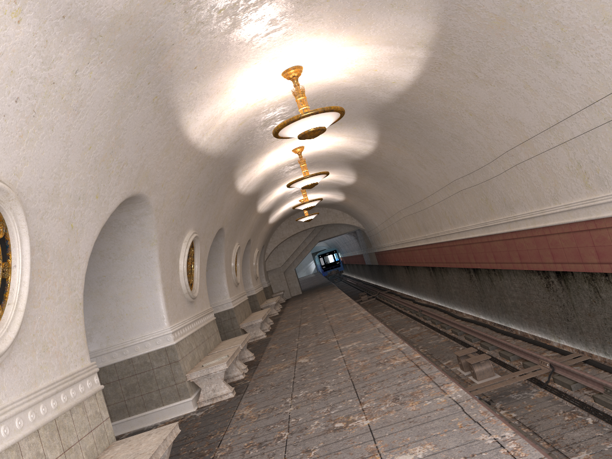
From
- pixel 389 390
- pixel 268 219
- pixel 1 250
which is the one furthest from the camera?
pixel 268 219

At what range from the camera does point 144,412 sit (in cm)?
745

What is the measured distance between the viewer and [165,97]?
5442 mm

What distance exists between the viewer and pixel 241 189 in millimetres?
11932

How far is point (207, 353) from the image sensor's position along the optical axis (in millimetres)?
9229

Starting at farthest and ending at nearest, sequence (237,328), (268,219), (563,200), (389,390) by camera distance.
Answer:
(268,219) > (237,328) > (563,200) > (389,390)

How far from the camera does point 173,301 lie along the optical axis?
26.5 ft

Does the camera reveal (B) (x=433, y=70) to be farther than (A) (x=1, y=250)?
Yes

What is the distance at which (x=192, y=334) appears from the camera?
863cm

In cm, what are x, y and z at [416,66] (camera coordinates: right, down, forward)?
(147, -217, 704)

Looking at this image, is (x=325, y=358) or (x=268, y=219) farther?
(x=268, y=219)

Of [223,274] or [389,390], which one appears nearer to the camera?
[389,390]

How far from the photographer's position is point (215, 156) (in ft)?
27.7

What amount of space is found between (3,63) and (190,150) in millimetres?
4089

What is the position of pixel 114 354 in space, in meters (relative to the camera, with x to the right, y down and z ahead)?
(-2.71, 1.76, 7.50)

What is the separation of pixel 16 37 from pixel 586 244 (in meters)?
6.52

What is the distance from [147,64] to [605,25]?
3.96 m

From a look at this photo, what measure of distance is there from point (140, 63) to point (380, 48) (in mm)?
3293

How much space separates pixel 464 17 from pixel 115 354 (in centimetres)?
621

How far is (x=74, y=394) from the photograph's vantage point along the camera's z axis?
432 centimetres

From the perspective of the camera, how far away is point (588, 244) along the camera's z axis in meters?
6.67

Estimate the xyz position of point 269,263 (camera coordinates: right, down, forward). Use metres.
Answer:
(-1.87, 1.75, 26.99)

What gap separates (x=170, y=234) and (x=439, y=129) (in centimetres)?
477
